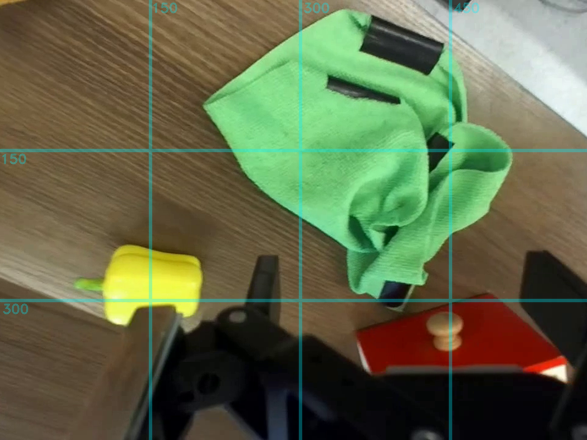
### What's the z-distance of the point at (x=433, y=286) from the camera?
34.9 cm.

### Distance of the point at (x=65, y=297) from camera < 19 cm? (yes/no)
No.

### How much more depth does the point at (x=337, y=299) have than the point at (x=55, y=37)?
7.4 cm.

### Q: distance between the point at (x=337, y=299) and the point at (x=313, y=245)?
5.0 cm.

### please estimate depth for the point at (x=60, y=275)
32.4 cm.

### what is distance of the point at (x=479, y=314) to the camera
33.0 cm.

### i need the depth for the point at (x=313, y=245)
32.8 cm.

